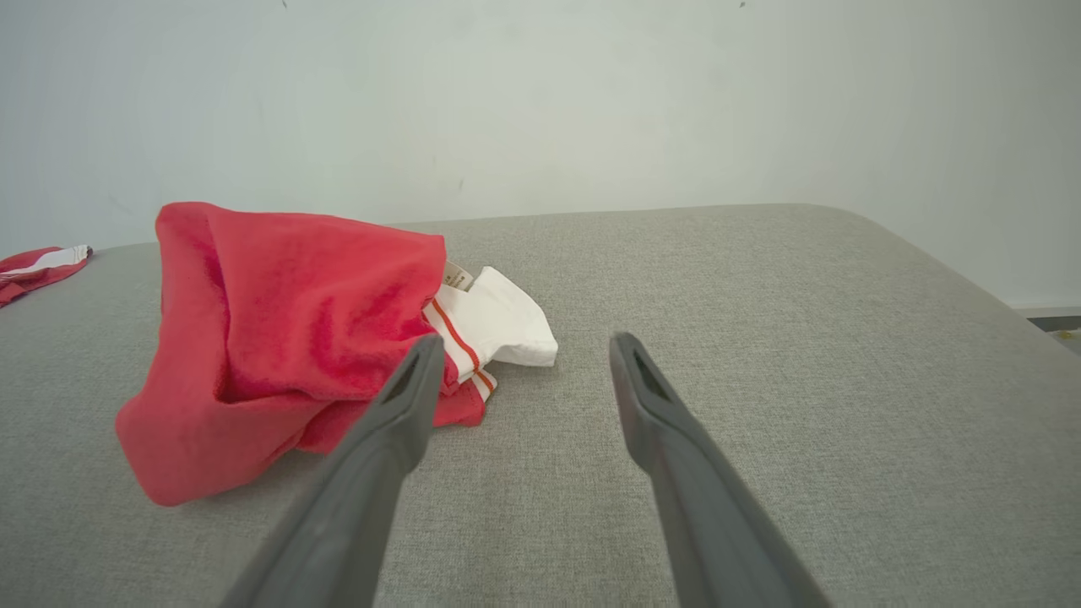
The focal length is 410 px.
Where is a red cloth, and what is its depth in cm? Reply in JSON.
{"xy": [298, 290], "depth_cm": 19.0}
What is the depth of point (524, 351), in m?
0.227
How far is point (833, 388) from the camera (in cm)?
23.6
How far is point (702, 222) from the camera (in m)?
0.430
